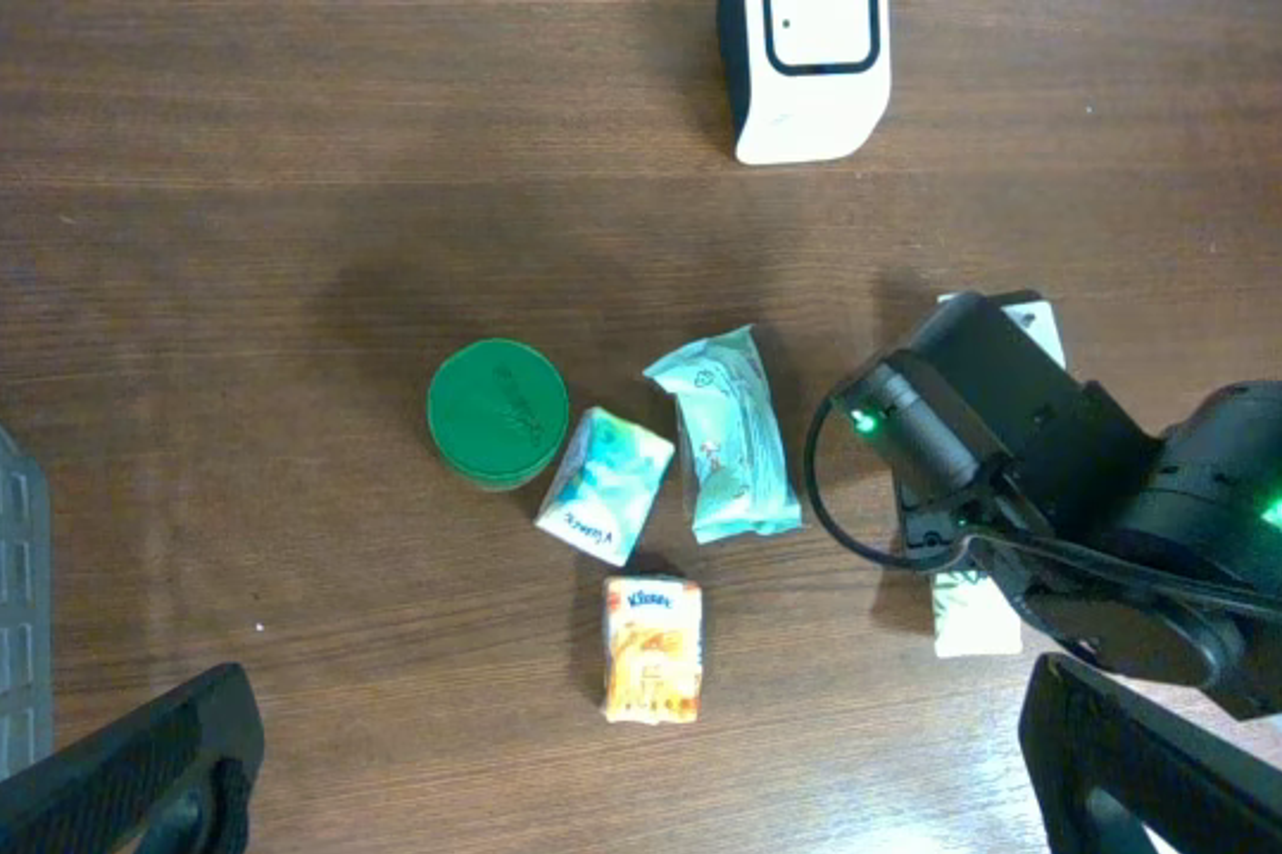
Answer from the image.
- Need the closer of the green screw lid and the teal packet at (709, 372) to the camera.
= green screw lid
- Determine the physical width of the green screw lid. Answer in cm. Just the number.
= 6.6
